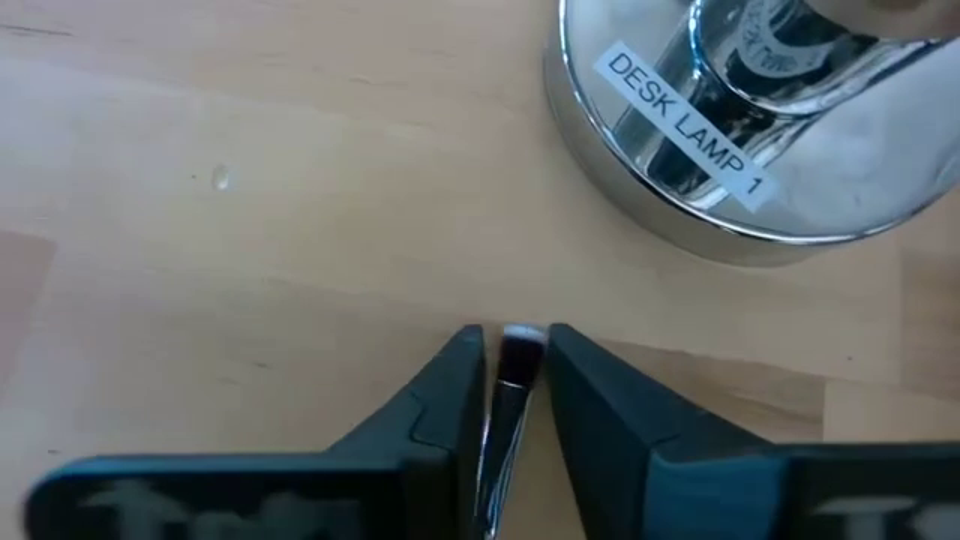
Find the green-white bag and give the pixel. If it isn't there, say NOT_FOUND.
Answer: NOT_FOUND
